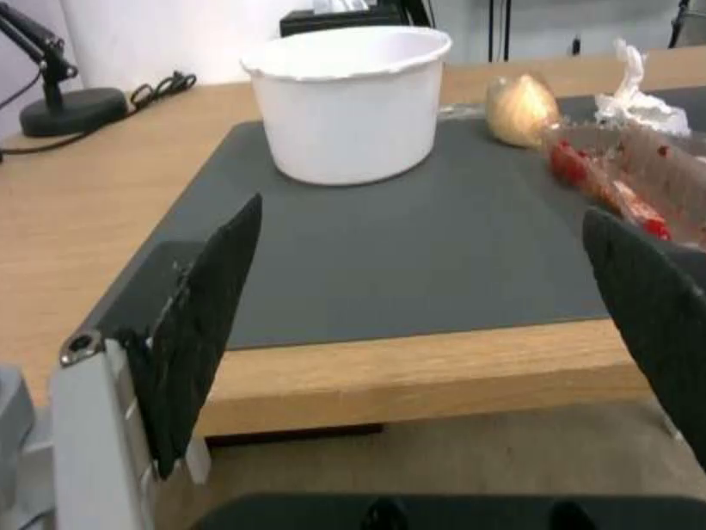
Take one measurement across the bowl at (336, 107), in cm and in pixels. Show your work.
Physical size ≈ 18.4 cm
Edges: (262, 116), (439, 95)
Size in pixels = √((439 - 262)² + (116 - 95)²) = 178 px
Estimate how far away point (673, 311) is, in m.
0.090
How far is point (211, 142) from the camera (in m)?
0.571
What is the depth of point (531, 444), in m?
1.139
